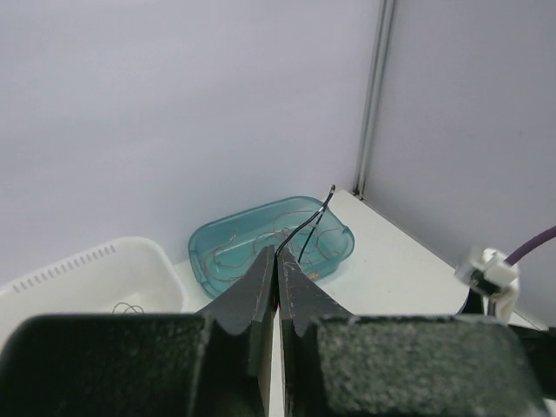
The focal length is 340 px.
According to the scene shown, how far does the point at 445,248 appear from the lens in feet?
2.972

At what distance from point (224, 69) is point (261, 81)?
0.300 feet

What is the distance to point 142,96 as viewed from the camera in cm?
60.2

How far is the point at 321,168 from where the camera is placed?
97.7cm

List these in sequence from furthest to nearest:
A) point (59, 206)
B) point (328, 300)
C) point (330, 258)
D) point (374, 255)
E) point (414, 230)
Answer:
point (414, 230)
point (374, 255)
point (330, 258)
point (59, 206)
point (328, 300)

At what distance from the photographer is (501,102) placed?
2.176ft

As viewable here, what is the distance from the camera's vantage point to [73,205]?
63.2 centimetres

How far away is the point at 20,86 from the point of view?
49.9 cm

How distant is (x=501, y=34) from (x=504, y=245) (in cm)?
43.9

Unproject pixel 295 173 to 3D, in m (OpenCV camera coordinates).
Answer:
(0.042, -0.110, 0.927)

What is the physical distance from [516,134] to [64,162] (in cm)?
84.3

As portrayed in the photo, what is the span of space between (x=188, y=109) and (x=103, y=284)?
0.409m

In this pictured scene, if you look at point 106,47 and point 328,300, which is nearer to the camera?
point 328,300

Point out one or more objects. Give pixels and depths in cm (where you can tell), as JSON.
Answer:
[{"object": "white basket", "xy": [52, 278], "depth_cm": 66.0}, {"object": "black cable", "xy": [300, 230]}]

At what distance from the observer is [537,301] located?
0.741 m

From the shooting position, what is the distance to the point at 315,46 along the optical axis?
749mm

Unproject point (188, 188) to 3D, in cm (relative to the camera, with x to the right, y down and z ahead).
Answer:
(-20.4, -5.7, 75.6)

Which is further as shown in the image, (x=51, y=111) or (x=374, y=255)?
(x=374, y=255)
